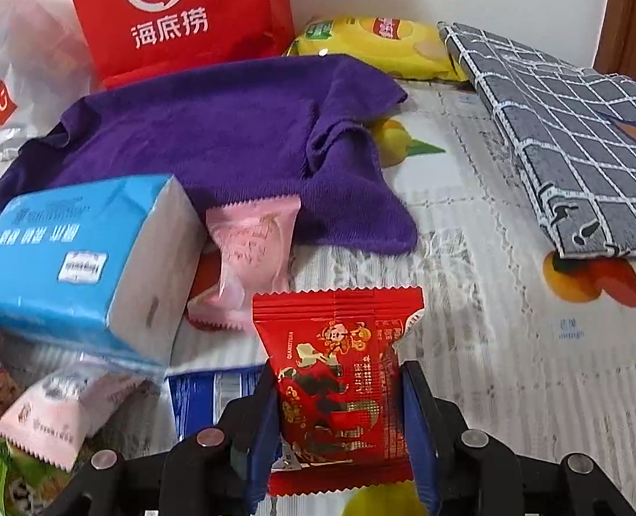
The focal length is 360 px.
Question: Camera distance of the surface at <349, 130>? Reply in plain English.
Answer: Close to 20.6 centimetres.

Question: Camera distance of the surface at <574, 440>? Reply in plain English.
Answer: Close to 11.6 centimetres.

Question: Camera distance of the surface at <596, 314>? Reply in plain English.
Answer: Close to 15.3 centimetres.

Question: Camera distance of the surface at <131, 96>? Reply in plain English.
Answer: Close to 34.4 centimetres.

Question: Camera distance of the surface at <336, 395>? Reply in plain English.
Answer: Close to 9.9 centimetres.

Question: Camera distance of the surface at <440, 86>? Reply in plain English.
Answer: Close to 32.9 centimetres.

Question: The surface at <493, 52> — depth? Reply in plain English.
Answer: Depth: 27.4 centimetres.

